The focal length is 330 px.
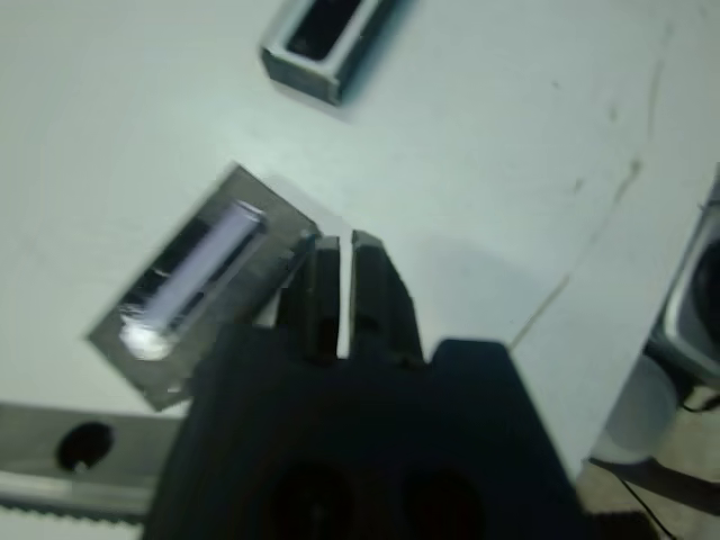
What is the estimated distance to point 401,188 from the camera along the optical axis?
18.3cm

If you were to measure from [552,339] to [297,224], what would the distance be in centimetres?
13.8

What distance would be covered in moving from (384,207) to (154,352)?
0.14 m

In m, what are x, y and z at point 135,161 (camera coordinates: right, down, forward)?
(-0.125, -0.067, 0.202)

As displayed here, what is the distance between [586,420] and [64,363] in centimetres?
27.7

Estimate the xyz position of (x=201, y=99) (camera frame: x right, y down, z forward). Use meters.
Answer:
(-0.085, -0.106, 0.204)

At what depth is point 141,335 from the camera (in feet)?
0.51

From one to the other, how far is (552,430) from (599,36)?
217mm

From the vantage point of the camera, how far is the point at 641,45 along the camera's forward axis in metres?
0.18

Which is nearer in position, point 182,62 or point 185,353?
point 185,353

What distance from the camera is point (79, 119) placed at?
0.690 feet

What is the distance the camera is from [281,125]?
196 millimetres

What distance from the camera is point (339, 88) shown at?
18.2 cm

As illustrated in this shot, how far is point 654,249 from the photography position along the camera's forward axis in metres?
0.17

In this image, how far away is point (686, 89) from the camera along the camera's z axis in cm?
17.5

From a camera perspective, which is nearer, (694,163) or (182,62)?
(694,163)

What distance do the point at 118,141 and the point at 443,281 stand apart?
0.21 metres

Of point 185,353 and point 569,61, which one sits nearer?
point 185,353

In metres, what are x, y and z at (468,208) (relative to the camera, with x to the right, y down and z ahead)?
(0.069, -0.034, 0.178)

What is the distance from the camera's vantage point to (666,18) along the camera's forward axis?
18.2 cm

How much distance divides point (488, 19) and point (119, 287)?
265 millimetres
